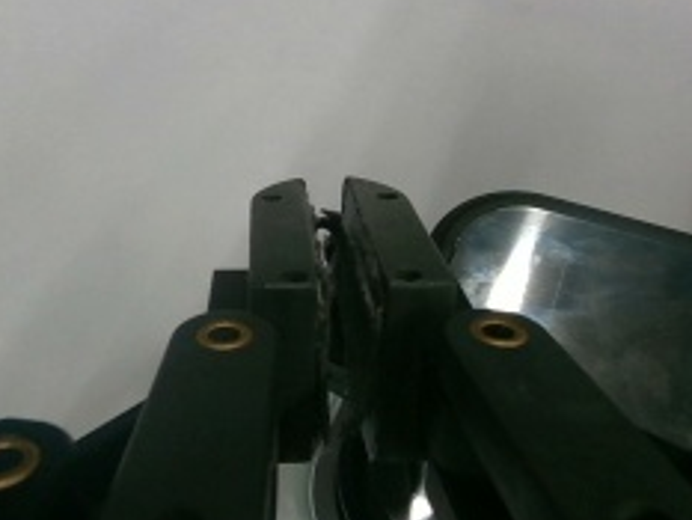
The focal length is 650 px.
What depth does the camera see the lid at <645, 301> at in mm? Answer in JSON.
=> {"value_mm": 112}
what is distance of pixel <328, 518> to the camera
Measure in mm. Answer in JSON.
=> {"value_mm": 99}
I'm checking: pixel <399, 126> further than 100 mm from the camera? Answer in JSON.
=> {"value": true}
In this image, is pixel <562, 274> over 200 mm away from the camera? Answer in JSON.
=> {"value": false}
